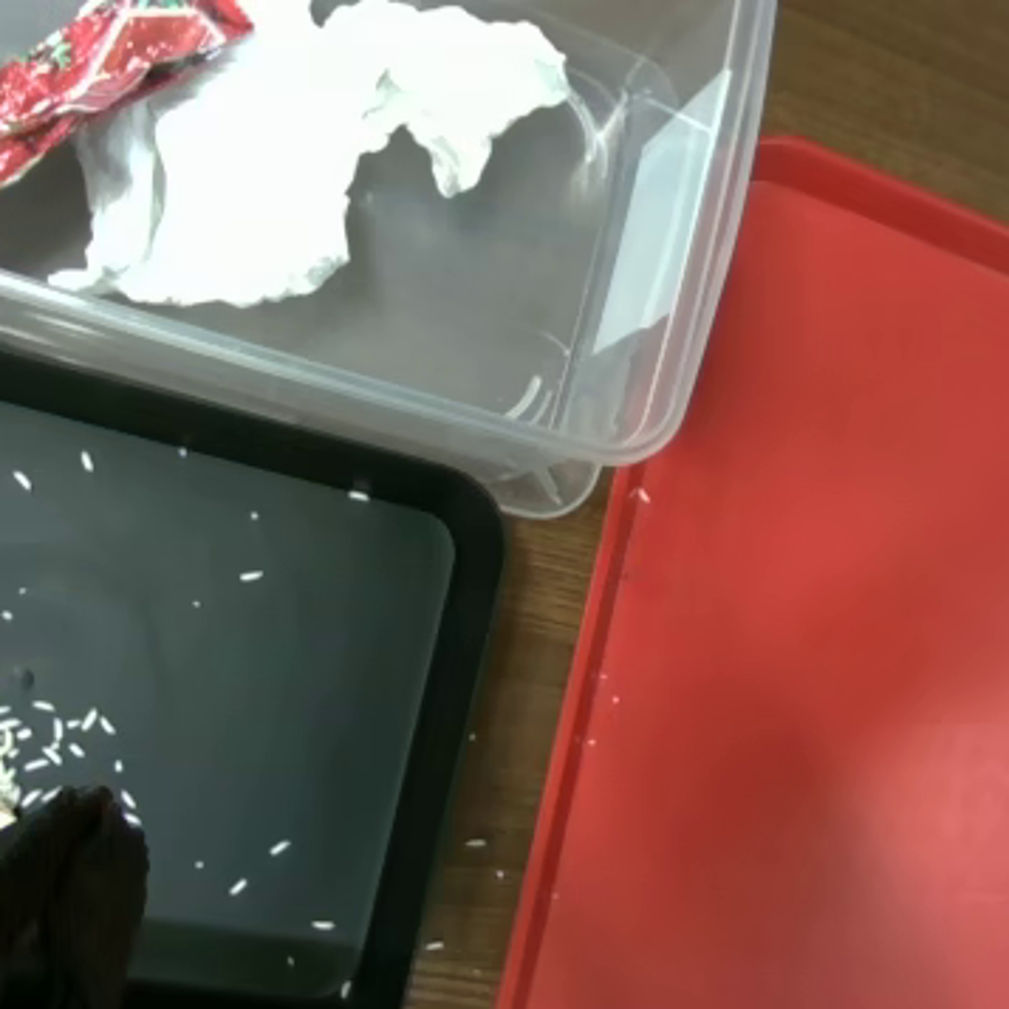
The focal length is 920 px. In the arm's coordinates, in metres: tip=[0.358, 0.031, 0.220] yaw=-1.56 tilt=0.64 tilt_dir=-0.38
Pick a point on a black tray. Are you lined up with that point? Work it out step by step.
Black tray: pixel (281, 682)
Spot straight below the gripper: (393, 690)
Error right in the picture ≈ -0.037 m
Error up in the picture ≈ 0.003 m
Picture right, in the arm's axes = (cos(yaw), sin(yaw)) = (cos(-1.56), sin(-1.56)) = (0.011, -1.000)
Picture up, in the arm's axes = (-sin(yaw), cos(yaw)) = (1.000, 0.011)
Move = error right × picture right + error up × picture up = -0.037 × (0.011, -1.000) + 0.003 × (1.000, 0.011) = (0.003, 0.037) m
Goal = tip + move = (0.358, 0.031) + (0.003, 0.037) = (0.361, 0.068) m
Length of the move = √(0.003² + 0.037²) = 0.037 m
Lined up (within 0.02 m)? 0.037 ≥ 0.02, so no
